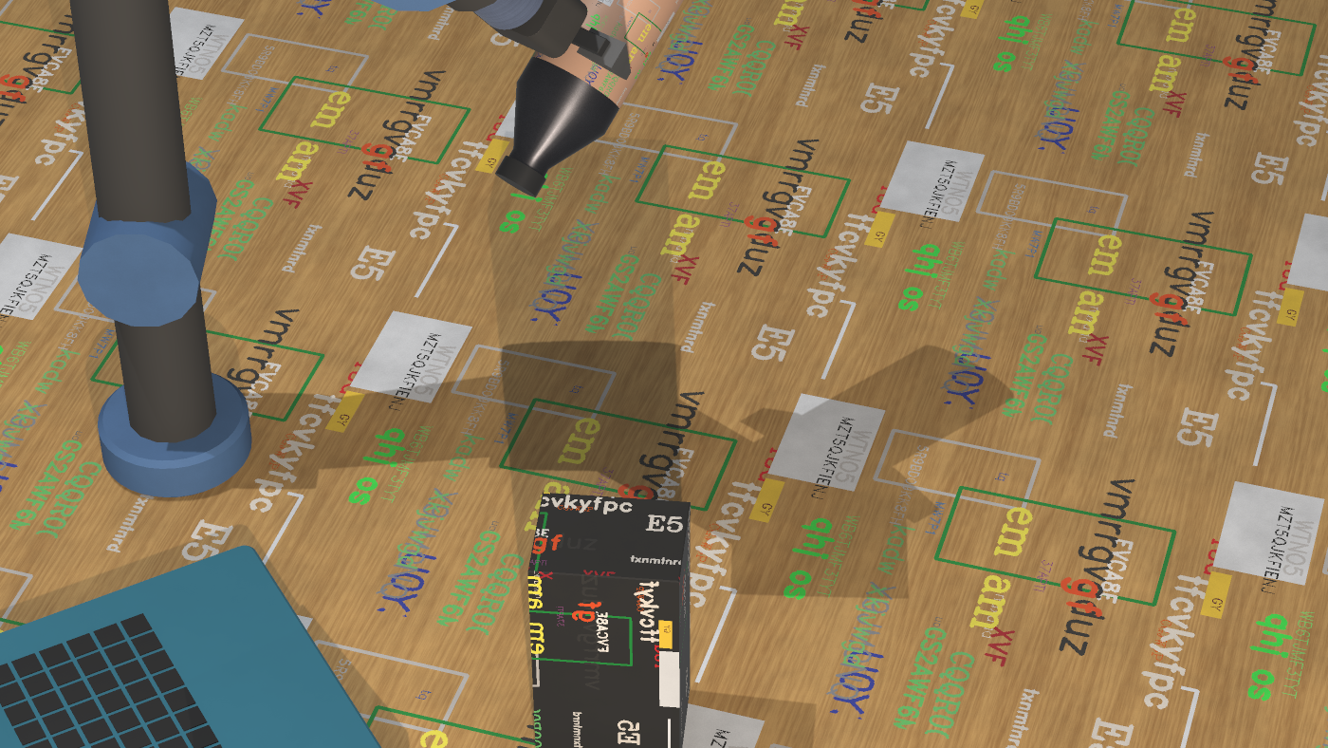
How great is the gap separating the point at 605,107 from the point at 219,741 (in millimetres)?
473

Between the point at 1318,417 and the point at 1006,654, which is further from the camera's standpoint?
the point at 1318,417

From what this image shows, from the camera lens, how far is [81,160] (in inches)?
100.24

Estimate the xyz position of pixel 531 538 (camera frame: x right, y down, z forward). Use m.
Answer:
(-0.091, 0.113, 2.225)

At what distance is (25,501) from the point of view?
2.254 meters

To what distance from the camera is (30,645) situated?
2.134m

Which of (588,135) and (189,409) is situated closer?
(588,135)

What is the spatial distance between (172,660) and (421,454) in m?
0.260

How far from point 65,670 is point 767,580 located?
470 millimetres

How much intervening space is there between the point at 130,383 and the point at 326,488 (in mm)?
155

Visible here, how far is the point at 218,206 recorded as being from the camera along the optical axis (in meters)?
2.502

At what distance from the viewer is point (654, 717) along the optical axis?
6.675 ft

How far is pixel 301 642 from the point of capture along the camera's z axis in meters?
2.135

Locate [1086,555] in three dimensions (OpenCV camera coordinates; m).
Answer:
(0.288, 0.124, 2.210)

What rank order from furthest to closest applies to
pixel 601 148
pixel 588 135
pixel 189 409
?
pixel 601 148
pixel 189 409
pixel 588 135

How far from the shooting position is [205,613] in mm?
2155

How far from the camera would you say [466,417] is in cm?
231.9

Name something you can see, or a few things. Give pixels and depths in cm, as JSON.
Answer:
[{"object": "box", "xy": [610, 622], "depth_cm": 198.2}]
